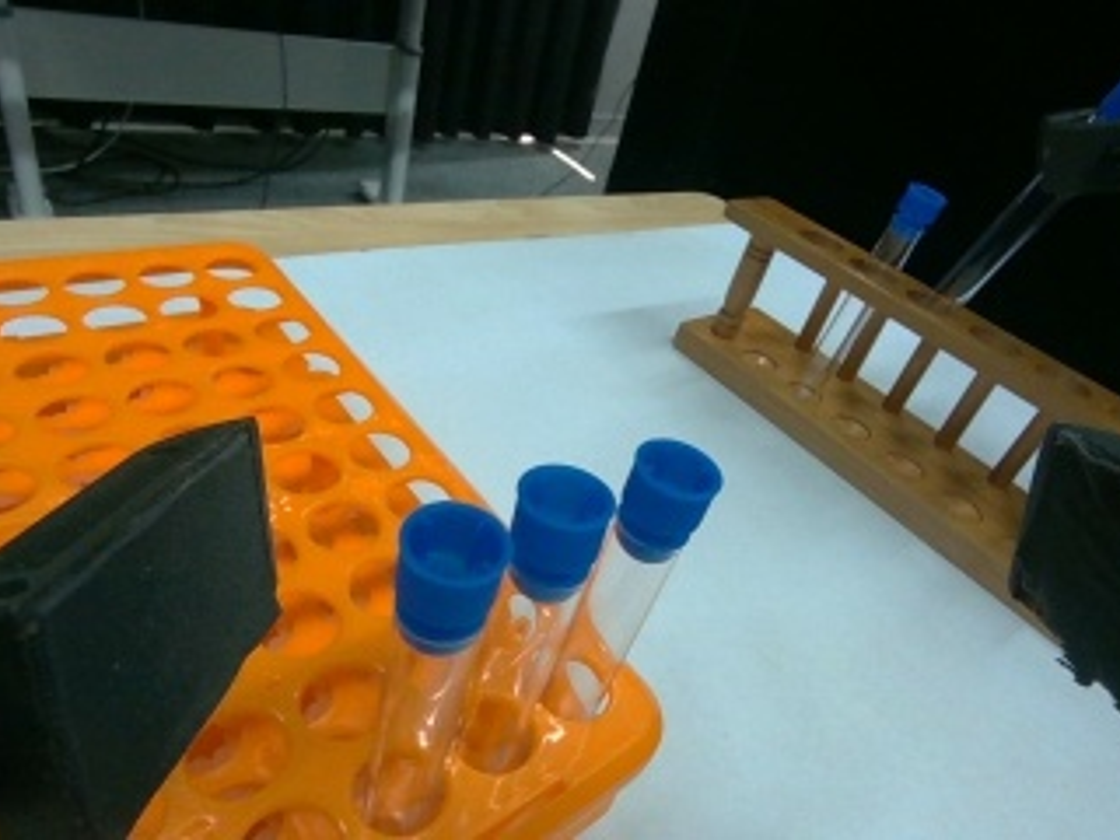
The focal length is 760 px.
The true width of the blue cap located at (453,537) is 1.4 cm.
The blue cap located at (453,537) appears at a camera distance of 11.3 cm.
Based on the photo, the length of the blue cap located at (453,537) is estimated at 2.3 cm.
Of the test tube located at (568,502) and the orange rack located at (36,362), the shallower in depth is the test tube.
